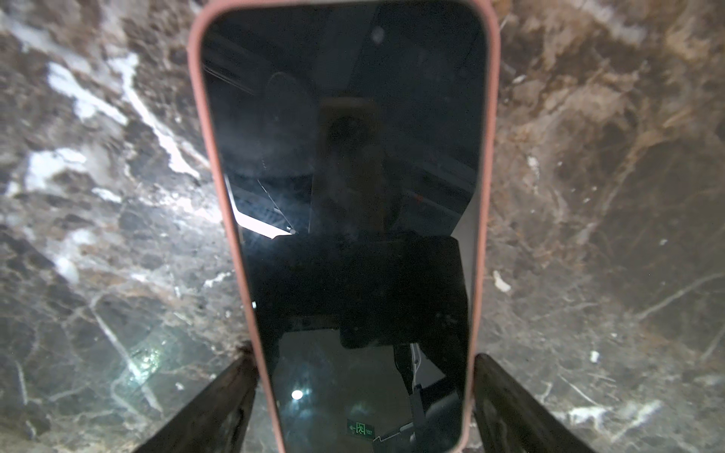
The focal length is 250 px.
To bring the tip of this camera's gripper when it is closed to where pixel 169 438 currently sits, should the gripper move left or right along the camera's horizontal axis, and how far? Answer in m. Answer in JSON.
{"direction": "left", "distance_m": 0.044}

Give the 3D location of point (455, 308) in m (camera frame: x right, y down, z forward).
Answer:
(0.034, 0.029, 0.093)

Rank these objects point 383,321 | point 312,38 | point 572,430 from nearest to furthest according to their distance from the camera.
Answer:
1. point 312,38
2. point 383,321
3. point 572,430

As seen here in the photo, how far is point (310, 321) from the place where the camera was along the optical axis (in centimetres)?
9.1

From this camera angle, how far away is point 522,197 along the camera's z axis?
0.085m

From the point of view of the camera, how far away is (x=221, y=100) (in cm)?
7.1

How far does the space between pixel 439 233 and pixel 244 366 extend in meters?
0.082

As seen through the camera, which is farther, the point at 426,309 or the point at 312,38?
the point at 426,309

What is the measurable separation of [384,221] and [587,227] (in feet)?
0.237

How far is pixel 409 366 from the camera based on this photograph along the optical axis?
0.098 meters

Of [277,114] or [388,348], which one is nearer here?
[277,114]

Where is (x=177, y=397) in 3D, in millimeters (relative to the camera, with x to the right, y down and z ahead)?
(-72, 63, 98)

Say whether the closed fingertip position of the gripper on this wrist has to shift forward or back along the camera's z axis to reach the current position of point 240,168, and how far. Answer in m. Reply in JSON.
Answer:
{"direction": "back", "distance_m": 0.018}

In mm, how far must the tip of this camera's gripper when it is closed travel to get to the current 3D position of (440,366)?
32

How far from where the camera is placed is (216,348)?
0.304ft

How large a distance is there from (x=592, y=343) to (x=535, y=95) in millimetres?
96

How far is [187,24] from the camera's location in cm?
6.6

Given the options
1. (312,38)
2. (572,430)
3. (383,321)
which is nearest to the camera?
(312,38)

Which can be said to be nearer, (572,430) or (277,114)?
(277,114)

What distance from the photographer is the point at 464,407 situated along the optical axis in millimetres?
105

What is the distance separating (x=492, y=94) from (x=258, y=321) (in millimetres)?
103

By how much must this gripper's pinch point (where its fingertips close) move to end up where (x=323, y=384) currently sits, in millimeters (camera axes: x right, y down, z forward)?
(-14, 7, 3)

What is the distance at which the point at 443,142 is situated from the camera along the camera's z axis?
7.8 cm

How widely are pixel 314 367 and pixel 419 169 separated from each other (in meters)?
0.077

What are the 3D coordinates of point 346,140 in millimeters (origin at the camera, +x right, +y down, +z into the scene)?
(-5, -23, 76)

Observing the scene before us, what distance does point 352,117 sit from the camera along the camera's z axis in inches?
2.92

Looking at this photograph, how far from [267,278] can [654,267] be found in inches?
5.61
